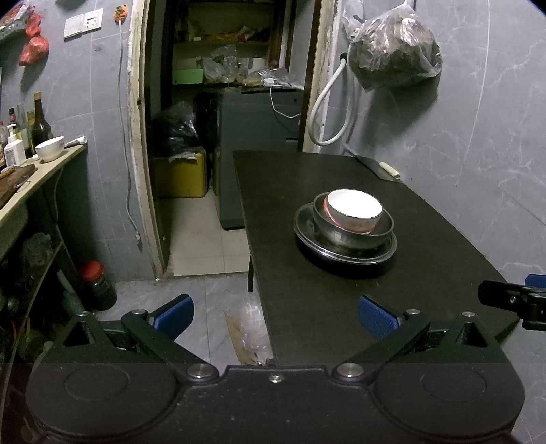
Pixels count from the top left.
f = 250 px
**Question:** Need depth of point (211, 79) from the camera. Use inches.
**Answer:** 66.8 inches

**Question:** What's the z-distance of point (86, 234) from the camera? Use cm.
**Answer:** 96.3 centimeters

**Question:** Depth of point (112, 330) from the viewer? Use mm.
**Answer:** 74 millimeters

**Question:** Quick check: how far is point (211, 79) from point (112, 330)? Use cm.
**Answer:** 210.3 centimeters

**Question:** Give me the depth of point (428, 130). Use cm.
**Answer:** 55.7 centimeters

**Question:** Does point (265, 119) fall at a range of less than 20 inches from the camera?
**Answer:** no

